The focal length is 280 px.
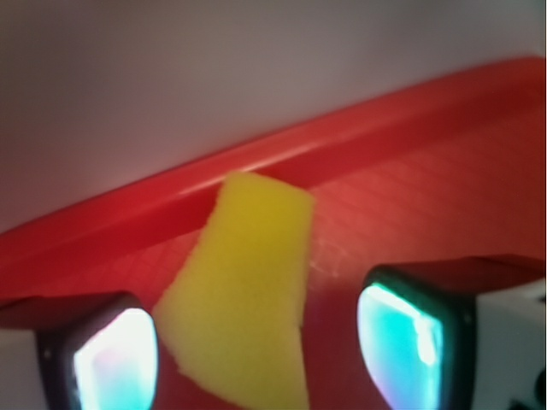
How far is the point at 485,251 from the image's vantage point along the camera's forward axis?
9.2cm

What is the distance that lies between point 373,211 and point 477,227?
0.122 ft

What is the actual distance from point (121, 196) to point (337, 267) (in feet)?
0.24

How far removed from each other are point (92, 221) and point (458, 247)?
4.81 inches

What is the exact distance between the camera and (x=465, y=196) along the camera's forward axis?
97 millimetres

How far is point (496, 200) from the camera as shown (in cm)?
9.6

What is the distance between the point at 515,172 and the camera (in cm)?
9.8

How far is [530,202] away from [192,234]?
12.5 cm

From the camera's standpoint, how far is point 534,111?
4.06 inches

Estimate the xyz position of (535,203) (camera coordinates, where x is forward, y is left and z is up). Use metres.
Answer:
(0.095, -0.103, 0.002)

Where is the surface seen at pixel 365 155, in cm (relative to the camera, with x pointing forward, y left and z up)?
(9.7, -3.6, 1.8)

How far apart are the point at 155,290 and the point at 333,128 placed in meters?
0.08

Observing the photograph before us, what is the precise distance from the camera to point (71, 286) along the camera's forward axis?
0.10 m

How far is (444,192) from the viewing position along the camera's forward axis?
97 millimetres

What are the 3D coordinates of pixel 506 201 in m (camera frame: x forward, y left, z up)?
(0.095, -0.090, 0.003)

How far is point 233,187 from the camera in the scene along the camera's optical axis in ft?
0.30

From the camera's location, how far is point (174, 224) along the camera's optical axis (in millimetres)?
96
